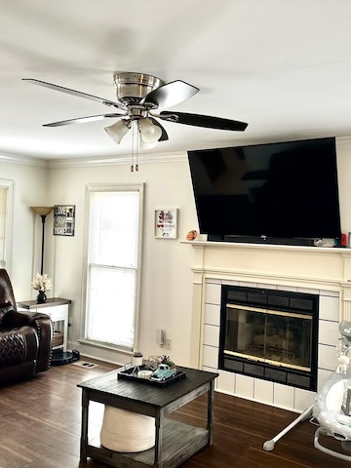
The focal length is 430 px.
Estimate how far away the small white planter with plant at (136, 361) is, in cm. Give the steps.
Endpoints: (136, 351), (136, 371)
Actual size ≈ 15.2 cm
Apparent size = 371 - 351 = 20 px
Depth = focal length * actual size / apparent size = 430 * 15.2 / 20 = 326.8 cm
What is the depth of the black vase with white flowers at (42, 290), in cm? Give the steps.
Endpoints: (40, 273), (44, 303)
Actual size ≈ 36.8 cm
Apparent size = sqrt((44 - 40)^2 + (303 - 273)^2) = 30 px
Depth = focal length * actual size / apparent size = 430 * 36.8 / 30 = 527.5 cm
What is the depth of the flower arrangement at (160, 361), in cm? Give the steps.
Endpoints: (145, 363), (174, 362)
Actual size ≈ 22.4 cm
Apparent size = sqrt((174 - 145)^2 + (363 - 362)^2) = 29 px
Depth = focal length * actual size / apparent size = 430 * 22.4 / 29 = 332.1 cm
